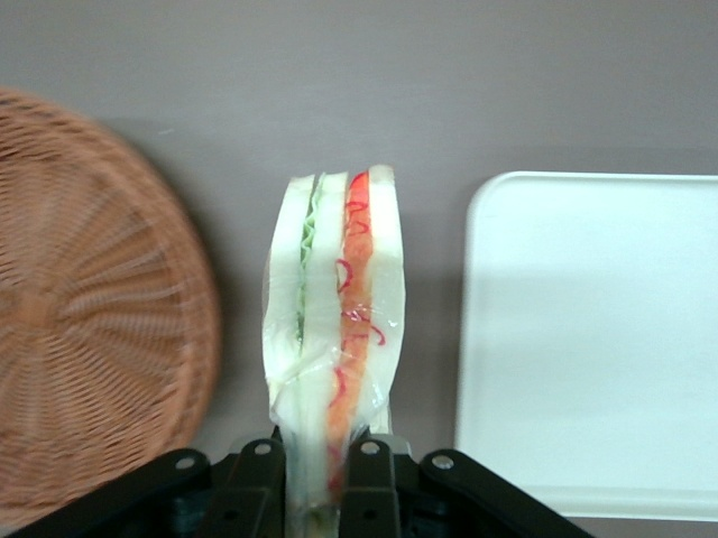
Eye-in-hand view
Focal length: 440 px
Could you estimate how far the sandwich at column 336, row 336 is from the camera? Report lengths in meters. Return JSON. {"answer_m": 0.137}
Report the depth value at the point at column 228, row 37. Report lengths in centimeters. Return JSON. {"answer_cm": 30.5}
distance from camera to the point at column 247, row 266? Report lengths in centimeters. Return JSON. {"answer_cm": 32.6}
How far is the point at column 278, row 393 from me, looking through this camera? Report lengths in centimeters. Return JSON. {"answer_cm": 13.1}
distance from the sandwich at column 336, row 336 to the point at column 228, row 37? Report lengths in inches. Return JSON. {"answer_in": 10.4}
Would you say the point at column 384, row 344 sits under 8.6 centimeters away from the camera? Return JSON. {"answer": false}
